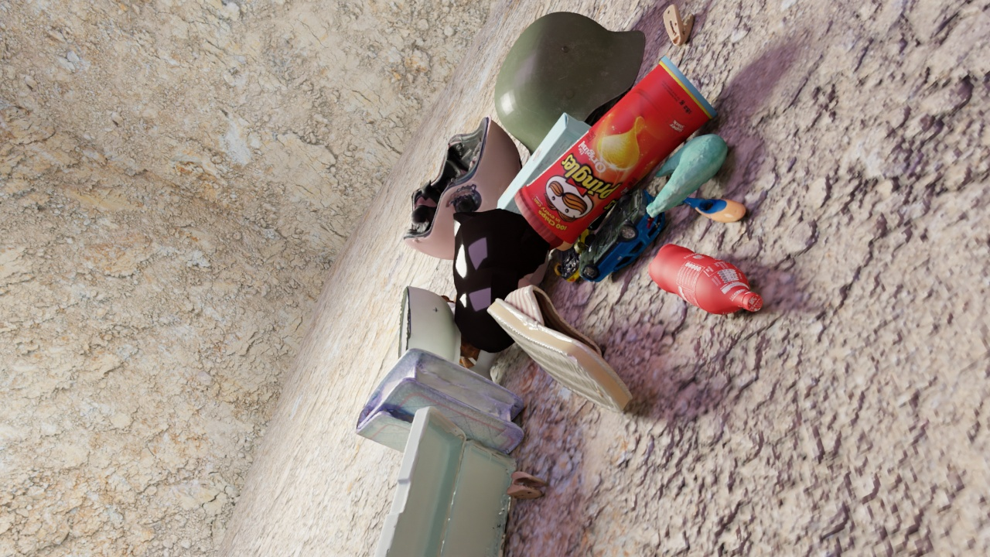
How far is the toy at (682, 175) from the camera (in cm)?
68.4
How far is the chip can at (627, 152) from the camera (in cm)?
75.8
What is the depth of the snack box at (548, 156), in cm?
98.6
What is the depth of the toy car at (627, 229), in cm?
74.1
